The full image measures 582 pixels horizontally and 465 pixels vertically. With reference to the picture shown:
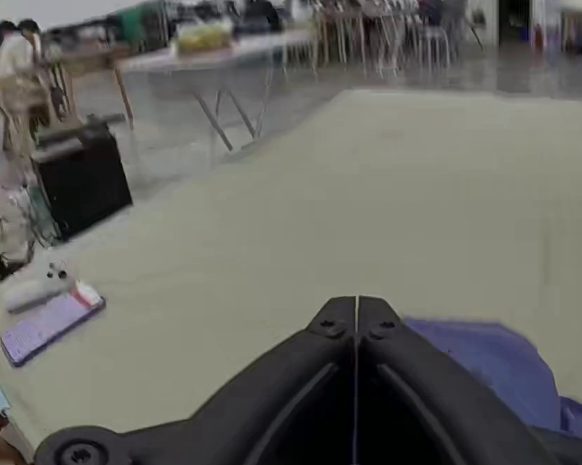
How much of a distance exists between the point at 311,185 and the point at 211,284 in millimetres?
321

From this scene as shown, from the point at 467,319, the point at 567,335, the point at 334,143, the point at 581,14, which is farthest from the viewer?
the point at 581,14

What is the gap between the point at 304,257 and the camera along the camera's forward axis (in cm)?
59.3

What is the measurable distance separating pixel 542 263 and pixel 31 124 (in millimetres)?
4044

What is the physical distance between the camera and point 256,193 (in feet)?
2.60

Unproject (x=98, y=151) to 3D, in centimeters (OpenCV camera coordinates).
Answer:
(-82.6, -29.9, 155.7)

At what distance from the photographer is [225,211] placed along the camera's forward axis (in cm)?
74.5

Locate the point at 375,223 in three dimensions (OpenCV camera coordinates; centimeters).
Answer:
(13.6, -1.3, 63.9)

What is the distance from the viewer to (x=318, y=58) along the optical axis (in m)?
5.32

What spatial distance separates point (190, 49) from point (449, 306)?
0.90 m

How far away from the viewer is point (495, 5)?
5501 mm

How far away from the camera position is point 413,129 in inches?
39.28

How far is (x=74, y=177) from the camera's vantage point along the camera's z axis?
1.51m

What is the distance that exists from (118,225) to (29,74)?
3118 millimetres

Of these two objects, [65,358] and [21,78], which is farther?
[21,78]

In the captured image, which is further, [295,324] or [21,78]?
[21,78]

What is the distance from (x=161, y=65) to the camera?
3.349 feet

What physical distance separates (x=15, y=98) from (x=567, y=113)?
3798 millimetres

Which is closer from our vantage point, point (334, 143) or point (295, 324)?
point (295, 324)

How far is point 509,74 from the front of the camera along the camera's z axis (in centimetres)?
396.9

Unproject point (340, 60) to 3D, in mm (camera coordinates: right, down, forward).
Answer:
(721, -2622, 5610)

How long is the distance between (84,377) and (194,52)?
0.85m

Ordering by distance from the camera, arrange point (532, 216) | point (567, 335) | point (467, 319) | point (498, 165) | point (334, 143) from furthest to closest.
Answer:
point (334, 143) > point (498, 165) > point (532, 216) > point (467, 319) > point (567, 335)
